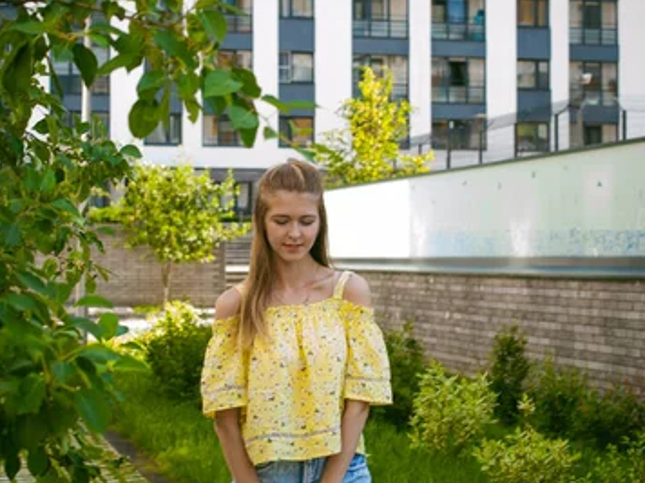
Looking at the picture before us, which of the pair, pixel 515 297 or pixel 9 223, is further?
pixel 515 297

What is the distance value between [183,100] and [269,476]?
6.10 ft

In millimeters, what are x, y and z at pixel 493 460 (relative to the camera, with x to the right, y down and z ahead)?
(1237, 1584, 9504)

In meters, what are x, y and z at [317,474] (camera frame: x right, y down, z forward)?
(-0.01, 0.68, 3.84)

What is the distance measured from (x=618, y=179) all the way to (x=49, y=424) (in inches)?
465

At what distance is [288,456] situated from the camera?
3.77 meters

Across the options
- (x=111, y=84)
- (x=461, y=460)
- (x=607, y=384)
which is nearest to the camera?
(x=461, y=460)

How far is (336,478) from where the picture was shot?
375cm

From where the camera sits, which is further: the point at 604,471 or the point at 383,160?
the point at 383,160

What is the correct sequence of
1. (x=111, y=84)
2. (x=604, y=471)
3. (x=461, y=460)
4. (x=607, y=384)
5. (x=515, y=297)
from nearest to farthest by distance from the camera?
(x=604, y=471)
(x=461, y=460)
(x=607, y=384)
(x=515, y=297)
(x=111, y=84)

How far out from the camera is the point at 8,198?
4097mm

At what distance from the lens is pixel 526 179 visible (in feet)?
51.1

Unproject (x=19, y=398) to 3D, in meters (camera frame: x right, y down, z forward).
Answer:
(-0.50, 0.26, 2.13)

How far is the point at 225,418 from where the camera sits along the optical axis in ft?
12.6

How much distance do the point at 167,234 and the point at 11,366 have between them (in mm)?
37193

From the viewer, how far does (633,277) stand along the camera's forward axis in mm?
12930

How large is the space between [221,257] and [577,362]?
34139 millimetres

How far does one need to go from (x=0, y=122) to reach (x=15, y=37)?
210 cm

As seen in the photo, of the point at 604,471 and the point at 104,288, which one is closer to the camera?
the point at 604,471

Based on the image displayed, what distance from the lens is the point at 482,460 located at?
31.5 feet

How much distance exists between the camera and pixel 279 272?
3.99m

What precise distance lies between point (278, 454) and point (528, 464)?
5.71 metres

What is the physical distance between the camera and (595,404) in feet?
37.7
